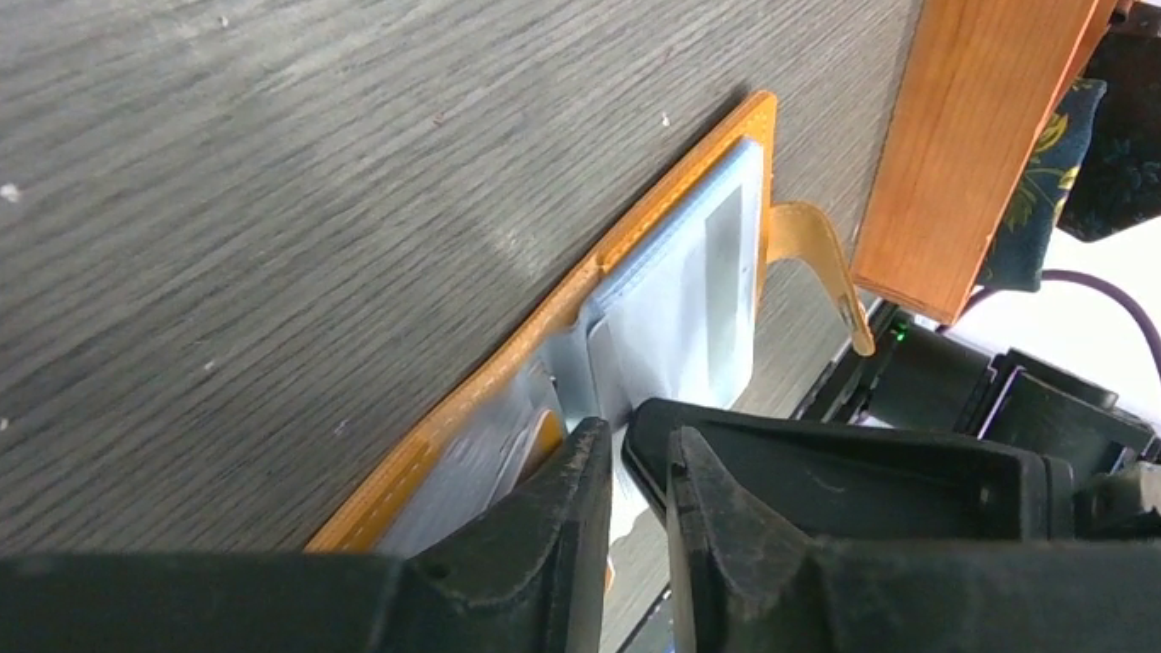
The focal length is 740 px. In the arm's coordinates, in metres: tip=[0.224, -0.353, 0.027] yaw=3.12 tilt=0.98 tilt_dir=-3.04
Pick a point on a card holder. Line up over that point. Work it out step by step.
Card holder: at (636, 335)
Where the gripper would land: (577, 400)
Offset right in the image ≈ 0.009 m
Offset up in the image ≈ 0.016 m
Image right, in the arm's axes = (cos(yaw), sin(yaw)) = (cos(3.12), sin(3.12)) = (-1.000, 0.022)
Image up, in the arm's axes = (-sin(yaw), cos(yaw)) = (-0.022, -1.000)
Move = offset right × image right + offset up × image up = 0.009 × (-1.000, 0.022) + 0.016 × (-0.022, -1.000) = (-0.009, -0.016) m
Target = tip + move = (0.224, -0.353) + (-0.009, -0.016) = (0.215, -0.369) m
Length of the move = √((-0.009)² + (-0.016)²) = 0.018 m
Lined up to begin with (within 0.02 m)? 0.018 < 0.02, so yes
